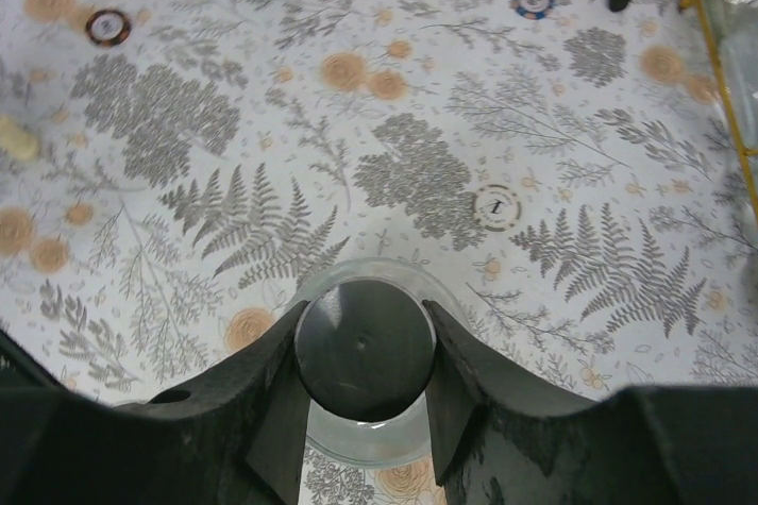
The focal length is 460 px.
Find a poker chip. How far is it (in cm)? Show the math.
Pixel: (107, 27)
Endpoints: (85, 28), (130, 28)
Apparent size = 130 − 85 = 45 px
Actual size ≈ 4.0 cm
Depth = focal length × actual size / apparent size = 460 × 4.0 / 45 = 40.9 cm
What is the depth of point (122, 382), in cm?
33.6
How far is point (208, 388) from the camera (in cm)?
7.9
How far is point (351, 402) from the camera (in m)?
0.112
